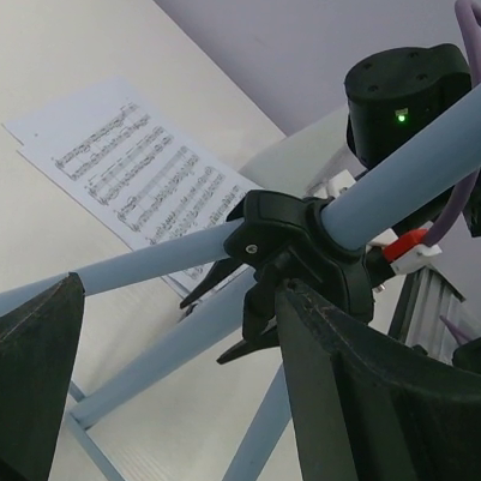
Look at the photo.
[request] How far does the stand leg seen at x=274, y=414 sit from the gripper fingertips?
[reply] Around 81 mm.
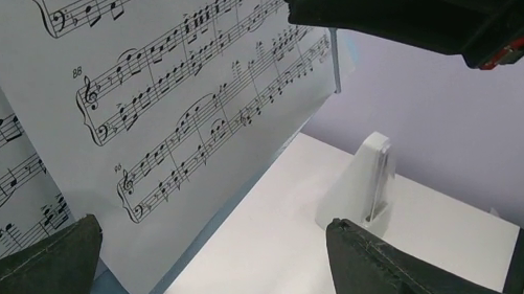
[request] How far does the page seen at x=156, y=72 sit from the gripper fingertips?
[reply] Around 66 mm.
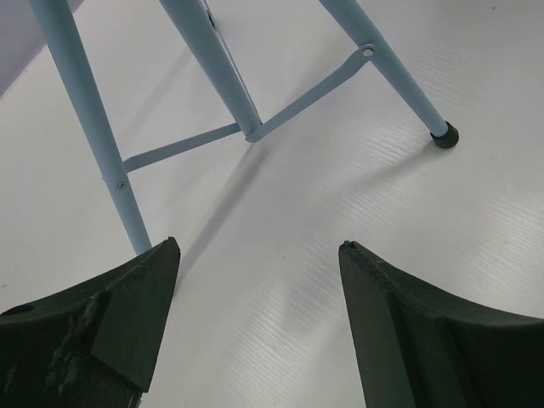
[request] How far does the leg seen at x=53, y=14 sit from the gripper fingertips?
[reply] Around 127 mm.
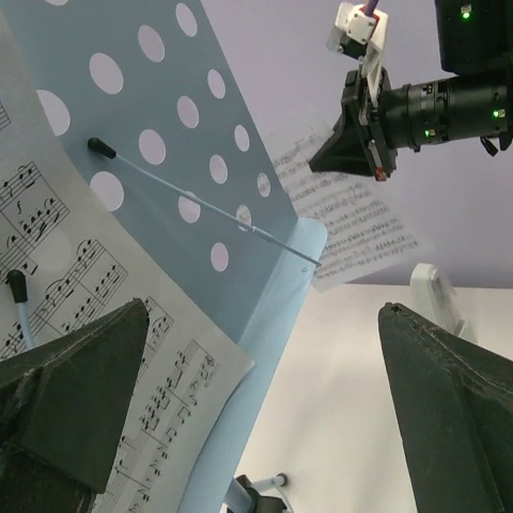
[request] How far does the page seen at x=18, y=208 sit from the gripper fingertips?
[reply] Around 113 mm.
